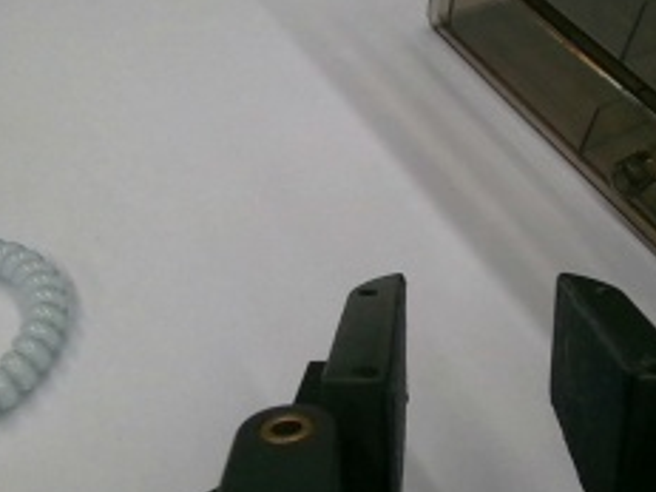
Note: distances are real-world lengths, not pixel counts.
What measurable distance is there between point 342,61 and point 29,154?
101 millimetres

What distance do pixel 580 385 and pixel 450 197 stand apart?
0.107 metres

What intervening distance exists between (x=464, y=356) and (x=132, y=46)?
15.4 centimetres

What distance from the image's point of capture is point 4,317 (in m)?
0.162

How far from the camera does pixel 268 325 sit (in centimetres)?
15.8

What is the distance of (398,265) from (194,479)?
0.238 feet

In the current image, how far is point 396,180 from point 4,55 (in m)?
0.134

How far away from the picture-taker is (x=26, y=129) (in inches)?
7.88

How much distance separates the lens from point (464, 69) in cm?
21.7

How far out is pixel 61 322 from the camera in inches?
6.30

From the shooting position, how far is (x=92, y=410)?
0.480ft

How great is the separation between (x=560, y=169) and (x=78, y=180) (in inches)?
5.61

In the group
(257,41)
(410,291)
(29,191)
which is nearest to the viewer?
(410,291)

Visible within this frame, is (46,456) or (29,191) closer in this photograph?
(46,456)

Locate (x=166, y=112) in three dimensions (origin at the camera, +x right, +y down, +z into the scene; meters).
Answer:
(-0.049, -0.041, 0.205)

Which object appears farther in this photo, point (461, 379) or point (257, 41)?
point (257, 41)

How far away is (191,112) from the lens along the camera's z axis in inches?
8.06

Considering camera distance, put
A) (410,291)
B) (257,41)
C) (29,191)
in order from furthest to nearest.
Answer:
(257,41)
(29,191)
(410,291)

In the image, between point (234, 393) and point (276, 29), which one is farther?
point (276, 29)

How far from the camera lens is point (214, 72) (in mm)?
216

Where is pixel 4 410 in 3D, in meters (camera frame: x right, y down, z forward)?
(-0.070, 0.037, 0.147)

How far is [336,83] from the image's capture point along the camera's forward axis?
21.3 cm

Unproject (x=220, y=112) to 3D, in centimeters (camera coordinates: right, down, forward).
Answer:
(-3.3, -4.2, 20.5)
